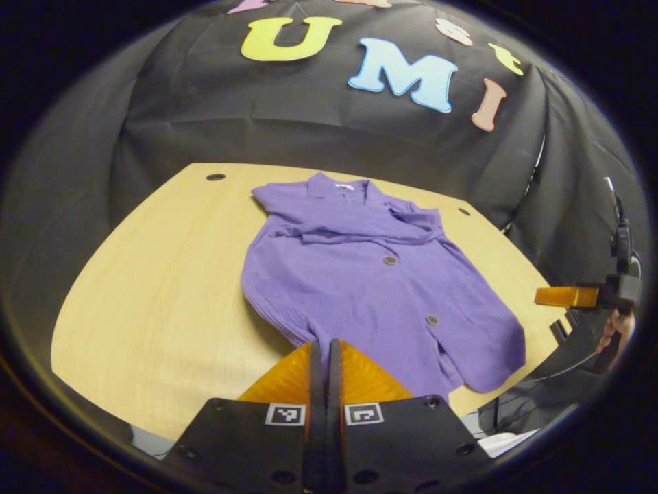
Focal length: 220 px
Is pixel (287, 390) located more distant from the camera compared to pixel (423, 243)?
(1) Yes
(2) No
Answer:
2
What depth does the camera see pixel (144, 212) at?
(1) 159.0 centimetres
(2) 38.1 centimetres
(3) 18.6 centimetres
(4) 77.8 centimetres
Answer:
2
Let me know the depth of pixel (401, 104).
(1) 35.6 centimetres
(2) 60.5 centimetres
Answer:
2
Out of pixel (428, 106) and pixel (453, 286), which is closer in?
(1) pixel (428, 106)
(2) pixel (453, 286)
Answer:
2
distance camera pixel (357, 243)
(1) 65.0 centimetres
(2) 40.0 centimetres
Answer:
2
Distance of pixel (144, 212) relative to pixel (401, 104)?
(1) 185.7 centimetres
(2) 42.2 centimetres
(3) 88.6 centimetres
Answer:
3
